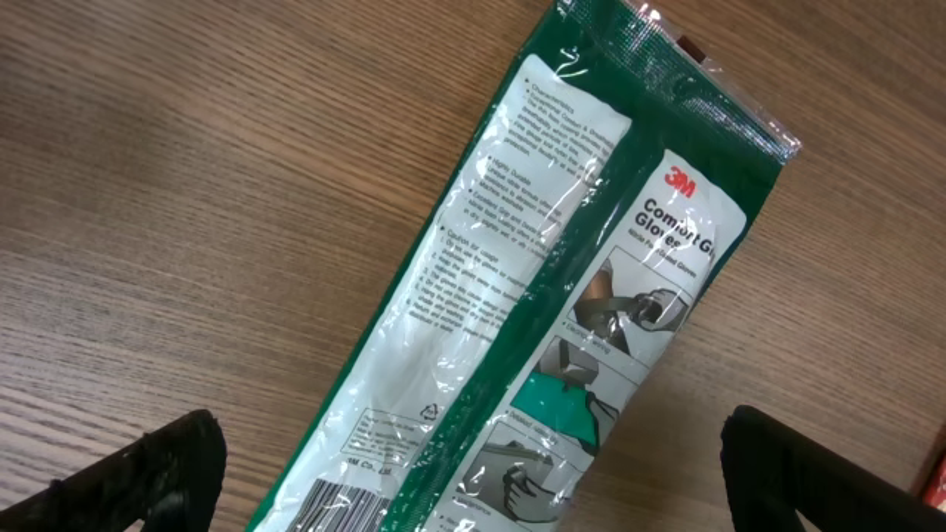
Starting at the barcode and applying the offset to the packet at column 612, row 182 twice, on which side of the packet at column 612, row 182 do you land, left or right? Right.
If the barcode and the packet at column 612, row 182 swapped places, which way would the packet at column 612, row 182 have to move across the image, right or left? Left.
